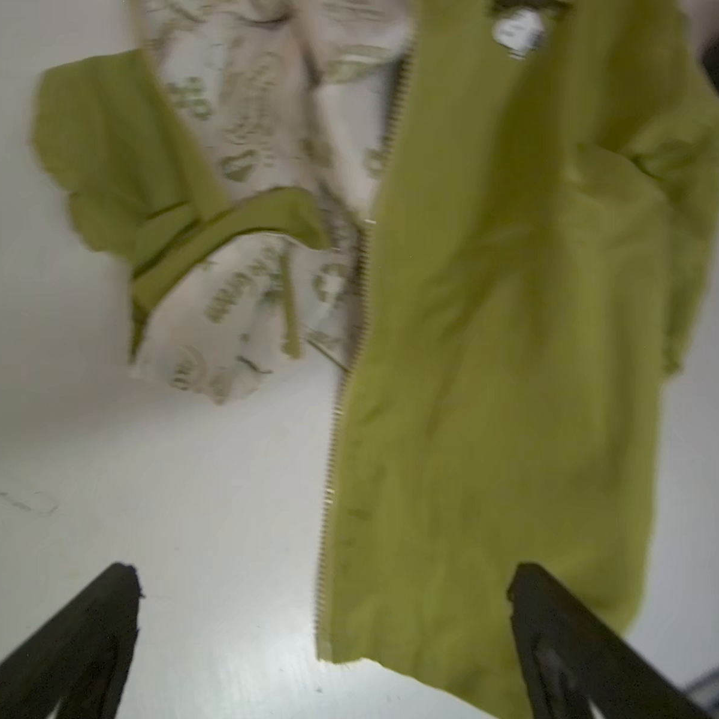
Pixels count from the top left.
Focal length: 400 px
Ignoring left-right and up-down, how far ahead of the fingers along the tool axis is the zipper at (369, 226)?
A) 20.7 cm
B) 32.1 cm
A
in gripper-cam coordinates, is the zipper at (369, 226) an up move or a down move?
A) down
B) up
B
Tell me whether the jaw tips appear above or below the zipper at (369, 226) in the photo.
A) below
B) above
A
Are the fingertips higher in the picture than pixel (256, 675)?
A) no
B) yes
B
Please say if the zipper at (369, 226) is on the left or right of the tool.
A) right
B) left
A
